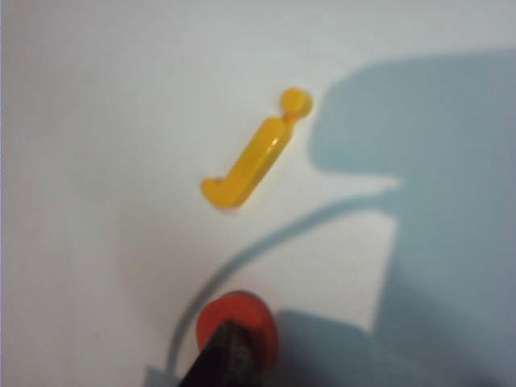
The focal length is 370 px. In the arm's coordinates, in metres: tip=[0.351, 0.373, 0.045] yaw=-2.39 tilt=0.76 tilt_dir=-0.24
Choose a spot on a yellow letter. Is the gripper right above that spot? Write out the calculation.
Yellow letter: pixel (251, 165)
Going straight down, the gripper lands at: (247, 325)
Gap right in the picture ≈ 0.003 m
Gap up in the picture ≈ 0.045 m
Picture right, in the arm's axes = (cos(yaw), sin(yaw)) = (cos(-2.39), sin(-2.39)) = (-0.731, -0.683)
Picture up, in the arm's axes = (-sin(yaw), cos(yaw)) = (0.683, -0.731)
Move = gap right · picture right + gap up · picture up = 0.003 · (-0.731, -0.683) + 0.045 · (0.683, -0.731) = (0.029, -0.035) m
Target = tip + move = (0.351, 0.373) + (0.029, -0.035) = (0.380, 0.338) m
Length of the move = √(0.029² + (-0.035)²) = 0.045 m
Lined up (within 0.02 m)? 0.045 ≥ 0.02, so no
